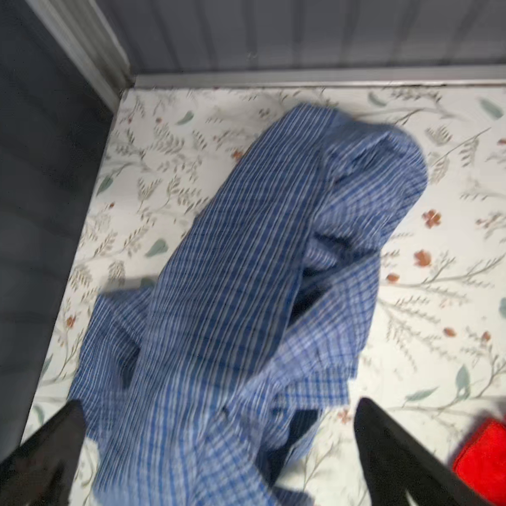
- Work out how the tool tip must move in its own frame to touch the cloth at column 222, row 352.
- right: 4 mm, down: 32 mm, forward: 59 mm
